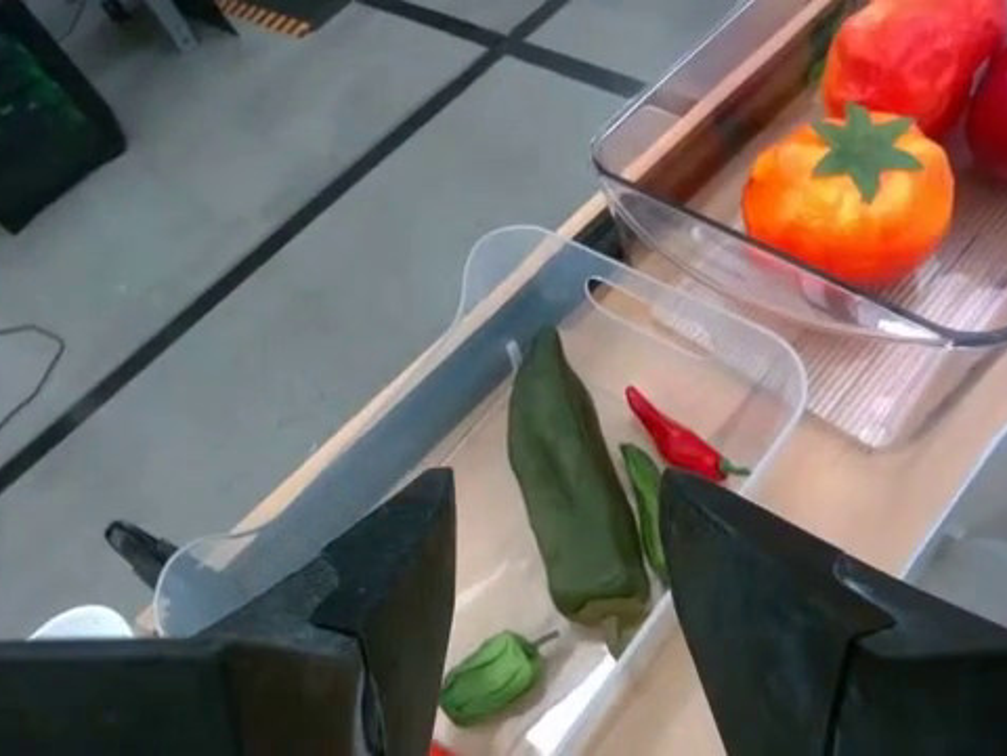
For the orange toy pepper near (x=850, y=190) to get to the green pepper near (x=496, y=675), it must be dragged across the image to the left.
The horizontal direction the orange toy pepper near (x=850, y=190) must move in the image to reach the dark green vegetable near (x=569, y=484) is left.
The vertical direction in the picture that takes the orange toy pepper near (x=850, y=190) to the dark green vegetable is down.
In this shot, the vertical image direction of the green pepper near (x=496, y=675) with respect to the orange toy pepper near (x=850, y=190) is down.
